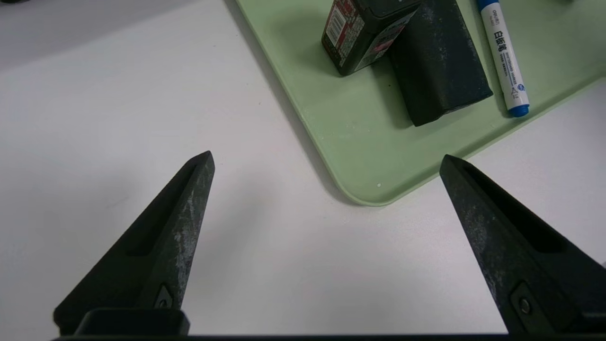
1. From the camera, how far is pixel column 414, row 249?
A. 9.8 in
B. 15.8 in
A.
2. Estimate how far from the lens pixel column 547, row 203 is.
A. 6.1 in
B. 10.8 in
C. 19.1 in
D. 3.4 in
B.
3. how far away is pixel column 139, row 289 from the camera in this shot
A. 2.6 in
B. 1.1 in
C. 3.9 in
D. 1.7 in
A.
4. Does pixel column 101, row 180 lie beyond 3.6 in of the camera?
A. Yes
B. No
A.
5. the depth at pixel column 457, row 98?
A. 12.8 in
B. 6.4 in
C. 18.1 in
D. 9.1 in
D.
6. Depth reading at pixel column 415, row 283?
A. 16.8 in
B. 9.7 in
B.
7. Tell me how far into the scene pixel column 140, row 18 sits, measured from the camera.
A. 9.8 in
B. 6.2 in
A.
